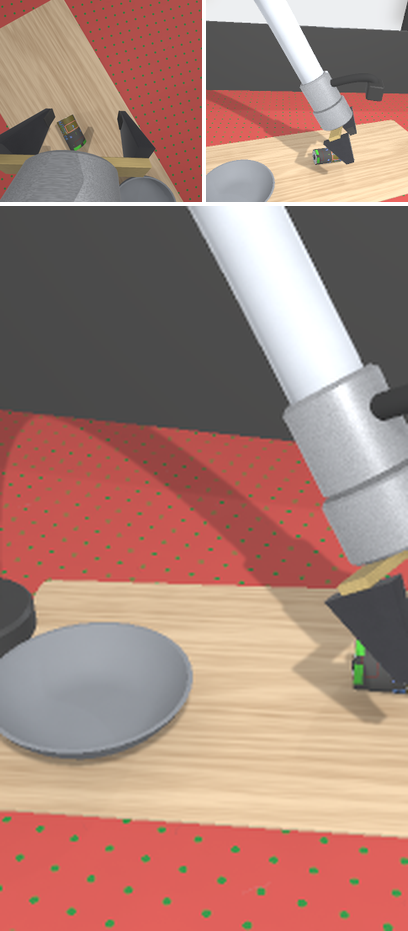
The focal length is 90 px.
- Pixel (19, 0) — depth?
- 0.192 metres.
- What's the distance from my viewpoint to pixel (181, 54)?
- 0.198 metres.
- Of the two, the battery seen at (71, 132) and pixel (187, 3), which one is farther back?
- Pixel (187, 3).
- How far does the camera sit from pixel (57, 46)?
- 0.191 metres.
